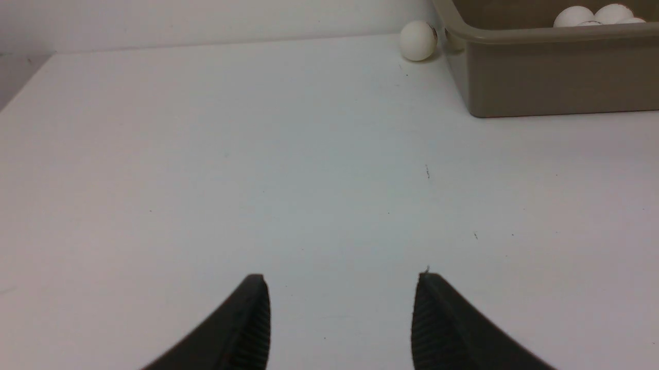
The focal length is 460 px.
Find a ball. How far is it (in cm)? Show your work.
Position in the image: (417, 34)
Opposite edges: (418, 20), (418, 60)
Size in pixels = 60 − 20 = 40 px
Actual size ≈ 4.1 cm
Depth = focal length × actual size / size in pixels = 460 × 4.1 / 40 = 47.1 cm
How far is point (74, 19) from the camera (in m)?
0.551
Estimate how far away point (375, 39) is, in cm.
56.7
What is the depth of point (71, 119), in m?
0.460
